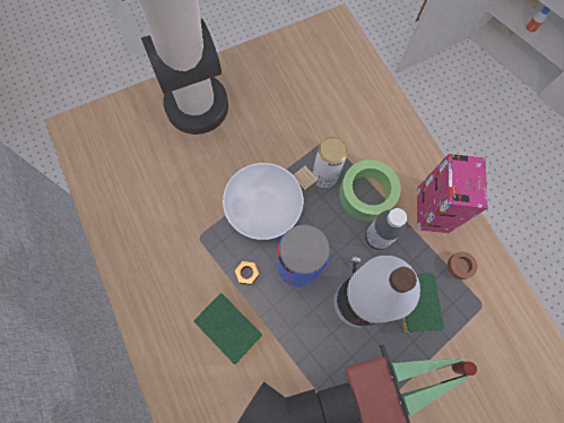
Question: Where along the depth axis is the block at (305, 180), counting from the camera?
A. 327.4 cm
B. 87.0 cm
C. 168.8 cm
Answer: B

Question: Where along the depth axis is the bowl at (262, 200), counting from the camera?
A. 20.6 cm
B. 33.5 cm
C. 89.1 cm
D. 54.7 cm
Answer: C

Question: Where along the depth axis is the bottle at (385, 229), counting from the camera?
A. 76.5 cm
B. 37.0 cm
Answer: A

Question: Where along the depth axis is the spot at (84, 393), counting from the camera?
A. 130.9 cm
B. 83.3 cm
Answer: B

